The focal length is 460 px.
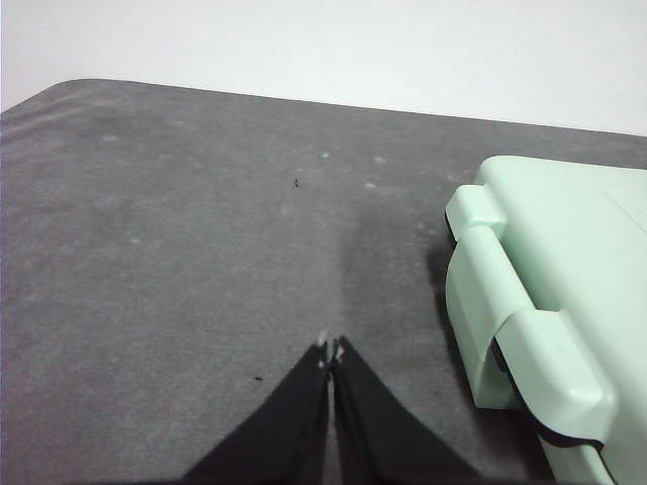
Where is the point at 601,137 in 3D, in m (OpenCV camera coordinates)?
(0.392, -0.153, 0.671)

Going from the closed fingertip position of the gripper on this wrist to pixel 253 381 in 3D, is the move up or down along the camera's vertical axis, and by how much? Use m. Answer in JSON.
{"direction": "down", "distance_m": 0.046}

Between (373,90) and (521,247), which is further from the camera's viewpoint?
(373,90)

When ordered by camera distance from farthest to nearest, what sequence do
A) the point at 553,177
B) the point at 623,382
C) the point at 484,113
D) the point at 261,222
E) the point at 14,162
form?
the point at 484,113 → the point at 14,162 → the point at 261,222 → the point at 553,177 → the point at 623,382

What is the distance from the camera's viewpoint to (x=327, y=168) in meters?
0.492

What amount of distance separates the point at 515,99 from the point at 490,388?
57.0cm

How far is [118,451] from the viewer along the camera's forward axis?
8.35 inches

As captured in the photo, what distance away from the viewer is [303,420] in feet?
0.261

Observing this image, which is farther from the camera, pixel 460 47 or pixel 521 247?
pixel 460 47

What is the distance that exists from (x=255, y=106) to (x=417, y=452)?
0.617 meters

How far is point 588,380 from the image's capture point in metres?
0.170

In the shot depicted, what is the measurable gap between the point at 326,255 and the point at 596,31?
0.556m

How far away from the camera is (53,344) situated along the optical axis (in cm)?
25.9

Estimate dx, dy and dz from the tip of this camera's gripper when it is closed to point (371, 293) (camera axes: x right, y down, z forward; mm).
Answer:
(27, 6, 201)

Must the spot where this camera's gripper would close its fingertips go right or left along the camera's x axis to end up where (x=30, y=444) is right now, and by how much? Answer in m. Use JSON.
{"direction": "left", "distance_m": 0.138}

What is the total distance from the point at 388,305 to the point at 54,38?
62.5cm

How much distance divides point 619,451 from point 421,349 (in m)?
0.131

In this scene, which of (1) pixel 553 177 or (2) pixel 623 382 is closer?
(2) pixel 623 382

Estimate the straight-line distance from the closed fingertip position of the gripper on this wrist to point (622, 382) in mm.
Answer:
113

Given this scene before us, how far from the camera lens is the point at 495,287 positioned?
8.95 inches

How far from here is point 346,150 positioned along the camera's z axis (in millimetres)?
541

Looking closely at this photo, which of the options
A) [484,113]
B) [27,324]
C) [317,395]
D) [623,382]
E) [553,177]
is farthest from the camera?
[484,113]

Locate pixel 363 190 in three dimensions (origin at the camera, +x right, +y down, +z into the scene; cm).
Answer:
(3.2, -5.2, 45.7)

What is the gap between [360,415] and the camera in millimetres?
81

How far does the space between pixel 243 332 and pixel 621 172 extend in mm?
284

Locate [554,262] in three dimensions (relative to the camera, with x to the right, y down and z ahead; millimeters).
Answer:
(109, 9, 225)

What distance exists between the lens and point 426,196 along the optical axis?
0.460m
